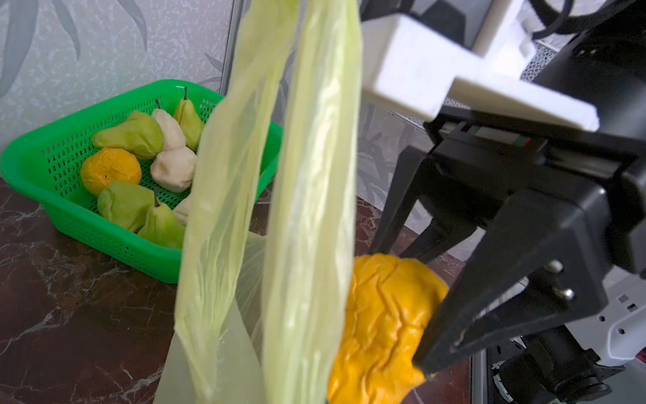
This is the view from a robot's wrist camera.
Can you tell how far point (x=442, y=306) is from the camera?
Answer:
12.7 centimeters
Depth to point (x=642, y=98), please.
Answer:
12.9 centimeters
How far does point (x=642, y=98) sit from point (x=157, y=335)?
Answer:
41.5 centimeters
